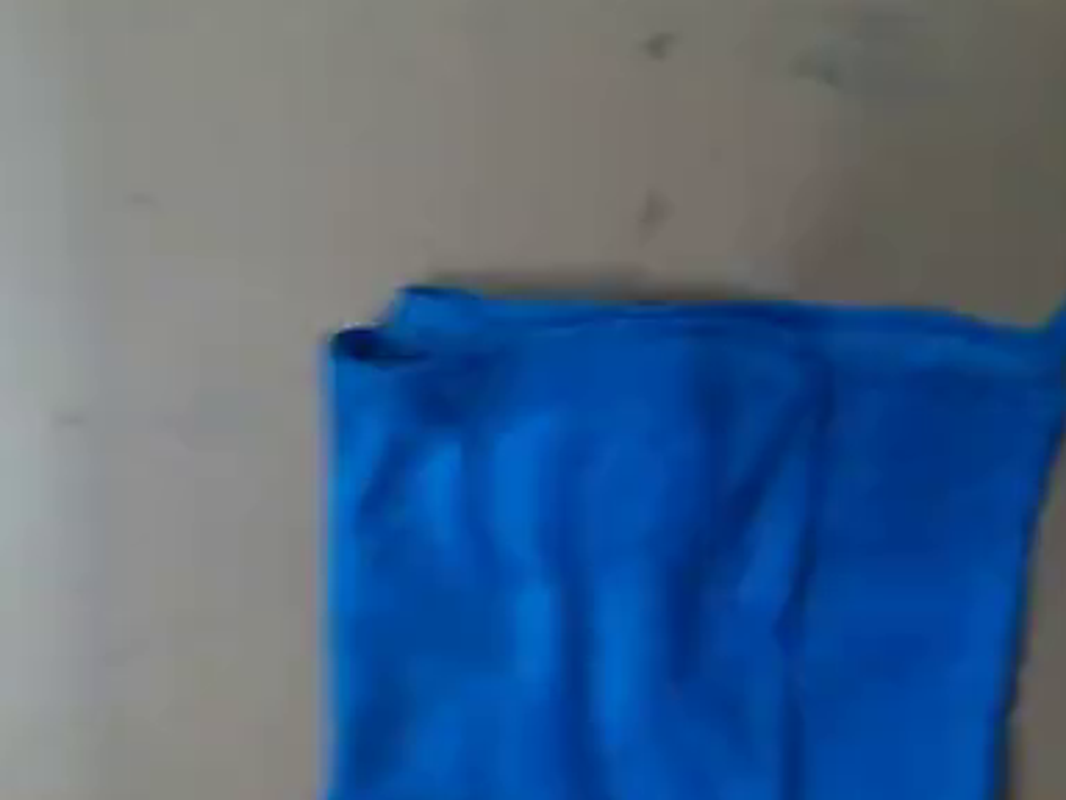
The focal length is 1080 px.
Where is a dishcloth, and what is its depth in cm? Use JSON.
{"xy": [681, 593], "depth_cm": 25.6}
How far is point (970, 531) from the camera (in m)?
0.25
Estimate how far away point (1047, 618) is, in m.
0.26
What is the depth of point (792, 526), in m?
0.25
